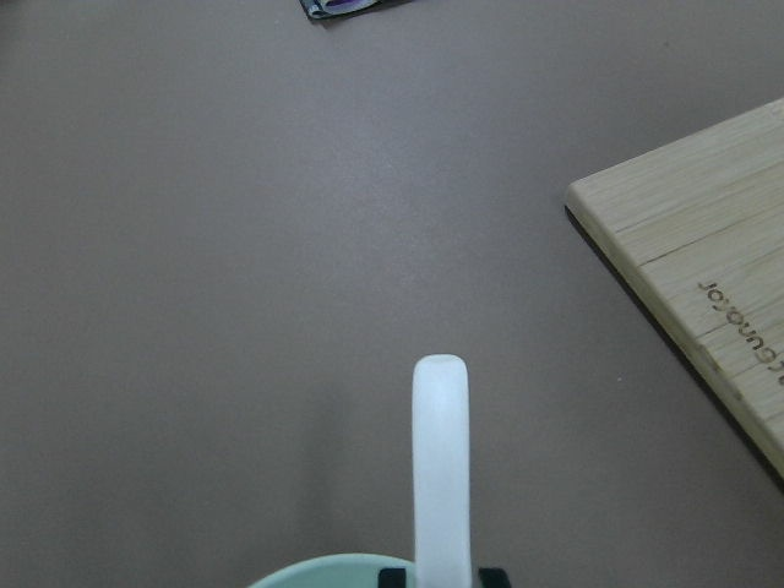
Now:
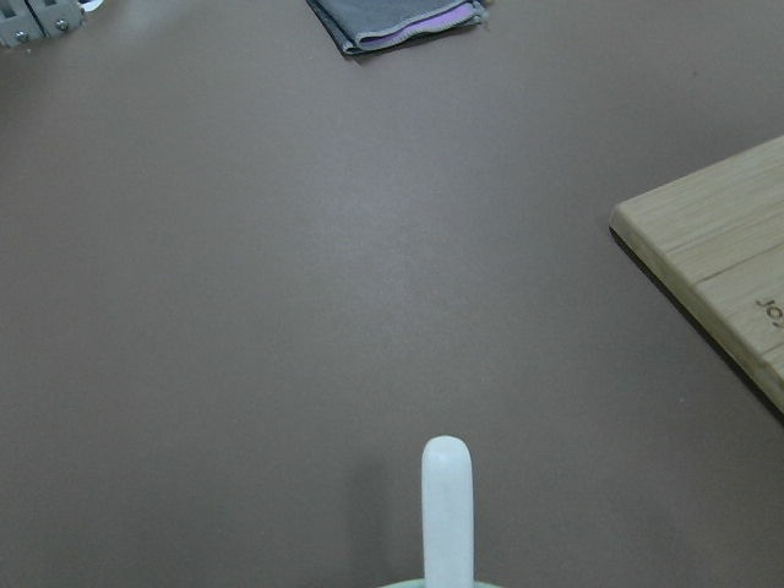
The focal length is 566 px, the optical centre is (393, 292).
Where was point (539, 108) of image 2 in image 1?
[505, 79]
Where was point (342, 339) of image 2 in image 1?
[292, 314]
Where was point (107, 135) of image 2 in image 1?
[66, 100]
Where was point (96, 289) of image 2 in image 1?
[51, 260]
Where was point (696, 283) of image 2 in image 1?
[642, 265]
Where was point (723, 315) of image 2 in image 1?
[664, 297]
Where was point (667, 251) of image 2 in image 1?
[615, 232]
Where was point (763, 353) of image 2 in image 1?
[700, 335]
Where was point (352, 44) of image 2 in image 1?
[318, 8]
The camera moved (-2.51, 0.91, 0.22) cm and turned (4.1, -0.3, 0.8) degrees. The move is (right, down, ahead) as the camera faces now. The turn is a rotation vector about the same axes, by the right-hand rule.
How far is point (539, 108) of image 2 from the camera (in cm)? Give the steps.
Match in image 1: (505, 79)
Lens distortion: small
With the camera's turn undone = (505, 79) rotated by (-4.1, 0.3, -0.8) degrees = (503, 122)
Parallax in x = 503 − 539 = -36 px
Pixels from centre = 503 − 393 = 110 px
Depth = (focal length × move right − pixels from centre × move ahead) / parallax = (566 × (-2.51) − 110 × 0.22) / (-36) = (-1420.66 − 24.2) / (-36) = -1444.86 / (-36) = 40.1 cm
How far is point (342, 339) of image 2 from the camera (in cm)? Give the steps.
Match in image 1: (292, 314)
Lens distortion: small
With the camera's turn undone = (292, 314) rotated by (-4.1, 0.3, -0.8) degrees = (295, 356)
Parallax in x = 295 − 342 = -47 px
Pixels from centre = 295 − 393 = -98 px
Depth = (focal length × move right − pixels from centre × move ahead) / parallax = (566 × (-2.51) − (-98) × 0.22) / (-47) = (-1420.66 − (-21.56)) / (-47) = -1399.1 / (-47) = 29.8 cm
